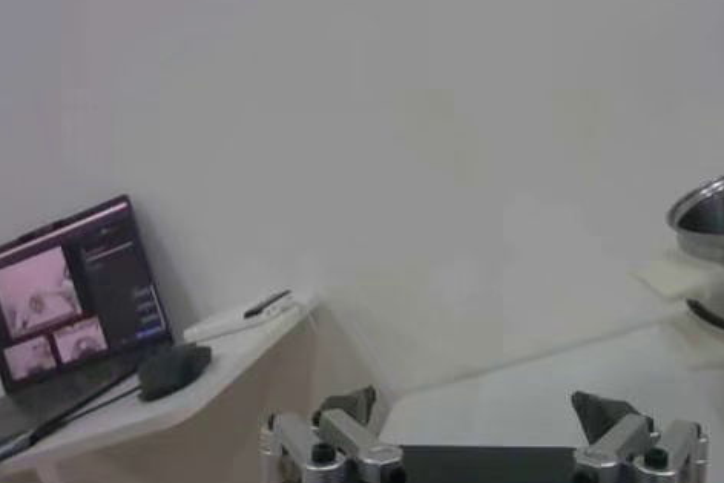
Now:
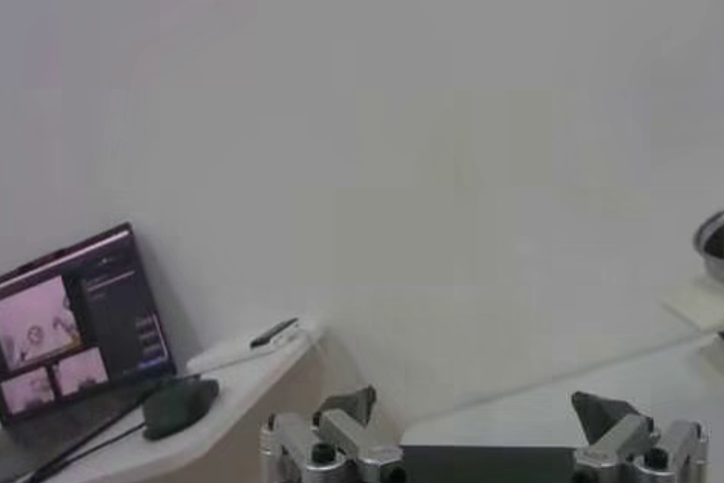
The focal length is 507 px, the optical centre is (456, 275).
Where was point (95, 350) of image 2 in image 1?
[95, 319]
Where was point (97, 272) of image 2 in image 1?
[96, 243]
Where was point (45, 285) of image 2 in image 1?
[45, 256]
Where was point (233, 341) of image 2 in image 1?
[228, 311]
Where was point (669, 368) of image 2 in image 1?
[651, 345]
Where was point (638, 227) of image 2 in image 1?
[626, 207]
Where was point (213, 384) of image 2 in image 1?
[207, 350]
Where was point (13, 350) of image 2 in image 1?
[15, 318]
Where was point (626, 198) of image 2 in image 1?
[614, 178]
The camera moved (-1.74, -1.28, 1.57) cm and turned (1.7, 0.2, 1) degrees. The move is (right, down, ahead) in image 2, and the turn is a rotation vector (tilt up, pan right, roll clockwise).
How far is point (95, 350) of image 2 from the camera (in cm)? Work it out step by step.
Match in image 1: (95, 319)
Lens distortion: small
Without the rotation = (95, 319) rotated by (-1.7, -0.2, -1) degrees = (92, 341)
Shift in y = 341 − 350 = -9 px, too small to triangulate
Depth ≈ 80.7 cm
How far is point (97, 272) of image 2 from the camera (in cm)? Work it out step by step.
Match in image 1: (96, 243)
Lens distortion: small
Without the rotation = (96, 243) rotated by (-1.7, -0.2, -1) degrees = (93, 264)
Shift in y = 264 − 272 = -8 px, too small to triangulate
Depth ≈ 79.5 cm
